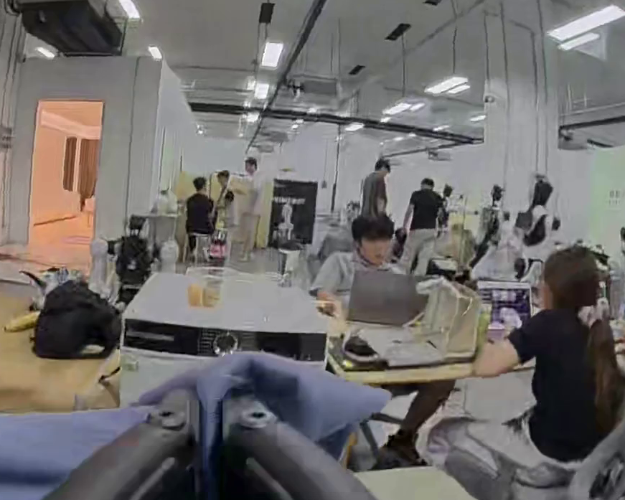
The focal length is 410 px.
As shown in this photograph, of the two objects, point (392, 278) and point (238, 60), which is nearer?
point (392, 278)

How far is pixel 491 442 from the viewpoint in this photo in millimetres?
997

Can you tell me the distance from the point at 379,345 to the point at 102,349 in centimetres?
82.5

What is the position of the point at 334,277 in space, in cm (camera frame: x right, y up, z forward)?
(11.4, -14.0, 206.0)

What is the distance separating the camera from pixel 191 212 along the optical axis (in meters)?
5.61

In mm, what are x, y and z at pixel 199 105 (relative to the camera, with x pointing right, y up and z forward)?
(-2057, 2752, 7165)

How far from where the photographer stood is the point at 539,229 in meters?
3.57

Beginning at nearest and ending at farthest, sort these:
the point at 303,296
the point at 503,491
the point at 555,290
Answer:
the point at 503,491 → the point at 555,290 → the point at 303,296

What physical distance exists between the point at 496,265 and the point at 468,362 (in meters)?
3.82

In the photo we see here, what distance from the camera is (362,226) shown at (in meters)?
2.13

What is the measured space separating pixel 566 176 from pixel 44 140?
8.00m

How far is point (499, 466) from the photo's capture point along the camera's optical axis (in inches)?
38.46

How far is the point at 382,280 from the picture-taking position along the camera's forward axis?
1.53 meters

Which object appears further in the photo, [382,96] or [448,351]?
[382,96]

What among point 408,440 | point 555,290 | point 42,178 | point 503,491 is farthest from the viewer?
point 42,178

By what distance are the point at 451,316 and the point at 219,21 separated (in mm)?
7046

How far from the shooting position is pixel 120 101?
5.15 meters

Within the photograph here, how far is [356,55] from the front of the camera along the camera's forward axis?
25.429 feet

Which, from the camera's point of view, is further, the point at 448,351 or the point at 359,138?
the point at 359,138

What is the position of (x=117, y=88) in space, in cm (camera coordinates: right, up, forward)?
(-275.2, 235.9, 510.3)

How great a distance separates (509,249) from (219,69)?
6006 millimetres

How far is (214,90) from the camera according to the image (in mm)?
7201

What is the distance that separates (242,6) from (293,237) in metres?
4.31
